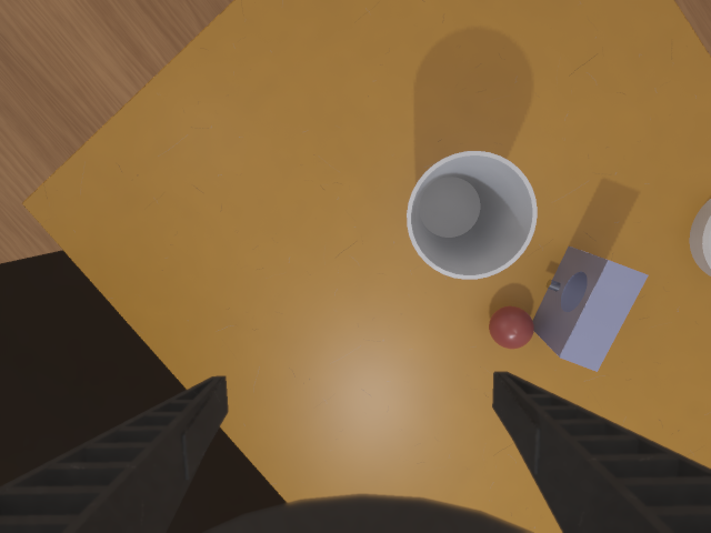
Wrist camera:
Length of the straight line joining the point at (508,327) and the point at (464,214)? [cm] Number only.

10.9

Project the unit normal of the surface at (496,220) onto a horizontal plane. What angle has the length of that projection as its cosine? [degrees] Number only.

7

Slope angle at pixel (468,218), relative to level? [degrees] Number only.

0

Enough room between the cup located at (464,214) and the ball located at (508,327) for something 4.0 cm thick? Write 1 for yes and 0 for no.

1

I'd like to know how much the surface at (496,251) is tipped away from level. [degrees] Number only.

83

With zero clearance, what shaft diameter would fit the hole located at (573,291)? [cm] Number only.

3.7

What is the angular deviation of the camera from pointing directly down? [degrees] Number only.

12

